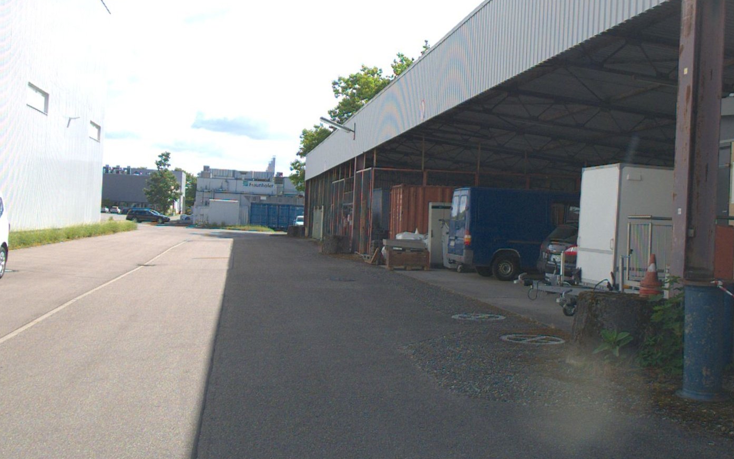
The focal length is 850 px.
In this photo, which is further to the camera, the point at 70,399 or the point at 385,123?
the point at 385,123

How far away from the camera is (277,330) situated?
37.4 ft

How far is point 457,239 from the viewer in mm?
22597

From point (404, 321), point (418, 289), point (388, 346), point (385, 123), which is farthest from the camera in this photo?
point (385, 123)

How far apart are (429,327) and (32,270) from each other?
39.3 ft

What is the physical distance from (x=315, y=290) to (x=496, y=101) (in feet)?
41.6

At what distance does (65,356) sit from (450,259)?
14.9 m

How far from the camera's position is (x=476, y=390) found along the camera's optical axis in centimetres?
766

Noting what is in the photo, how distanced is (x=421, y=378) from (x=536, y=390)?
43.2 inches

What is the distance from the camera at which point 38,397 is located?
7.11 meters

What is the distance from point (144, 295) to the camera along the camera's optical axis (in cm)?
1596

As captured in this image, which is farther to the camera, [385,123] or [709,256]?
[385,123]

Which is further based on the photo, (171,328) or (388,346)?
(171,328)

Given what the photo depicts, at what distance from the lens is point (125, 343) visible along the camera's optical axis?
396 inches

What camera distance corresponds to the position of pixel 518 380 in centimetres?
820

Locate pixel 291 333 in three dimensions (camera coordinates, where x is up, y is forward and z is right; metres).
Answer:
(-1.31, 11.26, -1.00)

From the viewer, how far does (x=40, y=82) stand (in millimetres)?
39869

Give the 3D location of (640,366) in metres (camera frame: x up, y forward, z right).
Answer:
(-1.30, 8.55, 2.73)

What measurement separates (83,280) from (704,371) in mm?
14481

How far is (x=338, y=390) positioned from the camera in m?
7.66

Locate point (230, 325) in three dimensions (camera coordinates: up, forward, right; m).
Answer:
(-1.26, 11.76, -1.89)

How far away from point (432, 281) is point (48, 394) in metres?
13.9

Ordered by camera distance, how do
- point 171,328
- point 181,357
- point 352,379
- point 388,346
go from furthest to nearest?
point 171,328 > point 388,346 > point 181,357 > point 352,379
